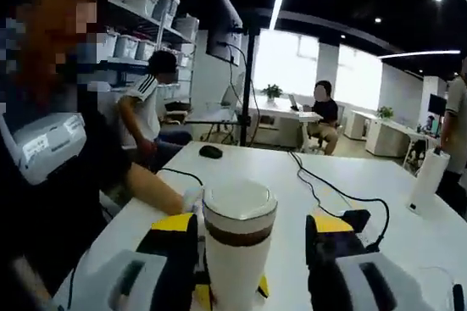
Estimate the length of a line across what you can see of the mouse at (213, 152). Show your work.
True size ~ 9.3 cm
Edges: (200, 149), (222, 154)
Apparent size = sqrt((222 - 200)**2 + (154 - 149)**2) = 23 px
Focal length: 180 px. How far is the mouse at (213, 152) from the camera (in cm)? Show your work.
Depth = focal length * true size / apparent size = 180 * 9.3 / 23 = 72.8 cm
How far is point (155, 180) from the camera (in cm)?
40.1
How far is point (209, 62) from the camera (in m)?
4.157
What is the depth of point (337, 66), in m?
4.121
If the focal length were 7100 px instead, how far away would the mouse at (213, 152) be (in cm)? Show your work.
Depth = focal length * true size / apparent size = 7100 * 9.3 / 23 = 2870.9 cm
